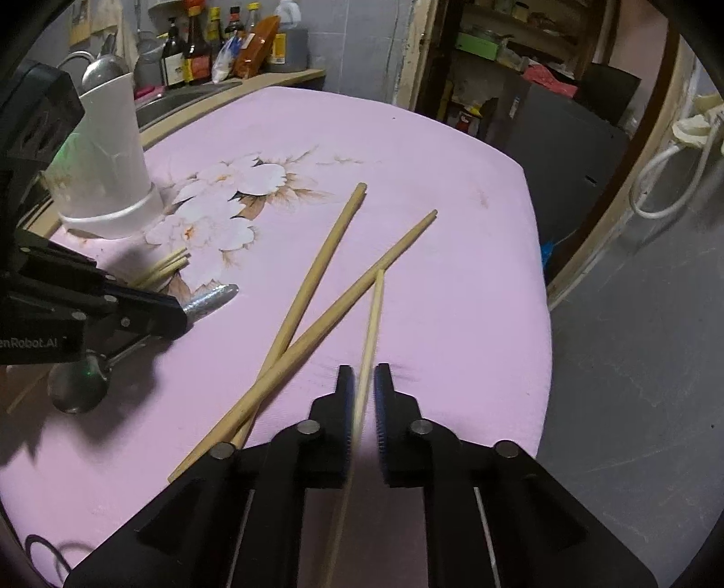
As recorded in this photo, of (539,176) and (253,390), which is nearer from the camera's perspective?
(253,390)

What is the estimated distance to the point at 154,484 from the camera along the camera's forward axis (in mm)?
82

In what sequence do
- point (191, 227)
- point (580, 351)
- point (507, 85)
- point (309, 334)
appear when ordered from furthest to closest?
point (507, 85) → point (580, 351) → point (191, 227) → point (309, 334)

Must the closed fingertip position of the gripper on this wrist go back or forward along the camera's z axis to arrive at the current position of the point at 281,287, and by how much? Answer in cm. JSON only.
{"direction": "forward", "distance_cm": 2.3}

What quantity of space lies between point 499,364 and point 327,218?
0.475 ft

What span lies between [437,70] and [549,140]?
515 mm

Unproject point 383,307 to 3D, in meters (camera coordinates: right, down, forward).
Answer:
(0.013, 0.003, 0.149)

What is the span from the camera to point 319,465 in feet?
0.217

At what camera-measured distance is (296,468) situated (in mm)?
61

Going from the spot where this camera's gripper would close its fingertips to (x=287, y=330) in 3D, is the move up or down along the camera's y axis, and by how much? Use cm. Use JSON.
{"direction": "up", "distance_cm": 2.2}

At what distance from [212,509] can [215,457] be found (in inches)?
0.74

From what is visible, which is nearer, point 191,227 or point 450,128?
point 191,227

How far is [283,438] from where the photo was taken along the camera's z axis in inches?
2.82

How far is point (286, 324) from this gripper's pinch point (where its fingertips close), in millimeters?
45

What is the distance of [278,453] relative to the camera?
0.065 meters

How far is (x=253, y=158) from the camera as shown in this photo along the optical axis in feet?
0.749

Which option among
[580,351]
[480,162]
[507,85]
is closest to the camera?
[480,162]

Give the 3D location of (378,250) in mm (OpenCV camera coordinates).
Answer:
(12, -32, 174)

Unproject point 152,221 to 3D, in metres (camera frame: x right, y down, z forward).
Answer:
(-0.169, -0.065, 0.174)

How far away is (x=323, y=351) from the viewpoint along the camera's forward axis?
0.131 meters

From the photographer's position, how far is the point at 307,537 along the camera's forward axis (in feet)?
0.273

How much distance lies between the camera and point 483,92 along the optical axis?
1278mm

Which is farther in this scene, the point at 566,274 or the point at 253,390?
the point at 566,274

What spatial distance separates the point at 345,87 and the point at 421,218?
0.657 m

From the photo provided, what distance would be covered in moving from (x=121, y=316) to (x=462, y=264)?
201 millimetres

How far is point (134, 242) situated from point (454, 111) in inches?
72.11

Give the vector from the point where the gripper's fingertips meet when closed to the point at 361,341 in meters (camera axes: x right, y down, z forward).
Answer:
(0.000, -0.017, 0.006)
